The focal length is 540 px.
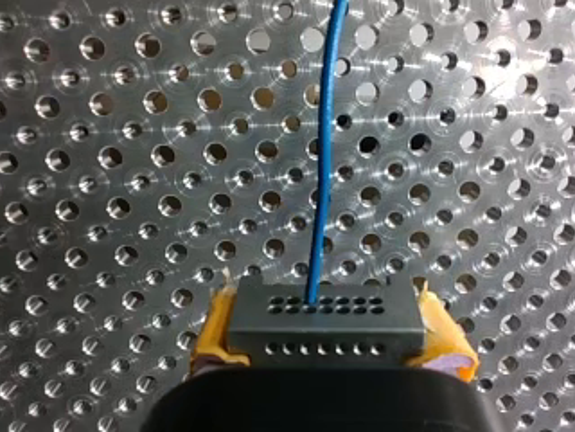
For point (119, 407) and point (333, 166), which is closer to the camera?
point (333, 166)

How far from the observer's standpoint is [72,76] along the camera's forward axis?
210 mm

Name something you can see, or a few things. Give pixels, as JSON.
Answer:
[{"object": "grey perforated connector block", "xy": [327, 319]}]

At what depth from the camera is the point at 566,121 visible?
0.676 ft

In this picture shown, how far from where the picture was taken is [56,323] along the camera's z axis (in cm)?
23.5

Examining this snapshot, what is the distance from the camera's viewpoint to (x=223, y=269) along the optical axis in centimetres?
22.6

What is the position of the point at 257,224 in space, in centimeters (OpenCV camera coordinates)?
(-1.2, 0.3, 22.0)

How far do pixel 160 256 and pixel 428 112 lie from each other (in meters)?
0.122

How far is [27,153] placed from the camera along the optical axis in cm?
21.5

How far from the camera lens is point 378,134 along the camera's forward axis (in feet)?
0.687

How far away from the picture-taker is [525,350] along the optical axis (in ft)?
0.766

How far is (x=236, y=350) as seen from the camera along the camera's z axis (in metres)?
0.121

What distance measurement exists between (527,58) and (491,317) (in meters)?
0.107

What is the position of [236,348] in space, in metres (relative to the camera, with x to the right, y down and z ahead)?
(-0.011, 0.029, 0.120)

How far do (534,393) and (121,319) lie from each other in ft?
0.612

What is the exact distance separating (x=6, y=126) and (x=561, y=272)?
231mm

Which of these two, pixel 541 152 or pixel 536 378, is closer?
pixel 541 152
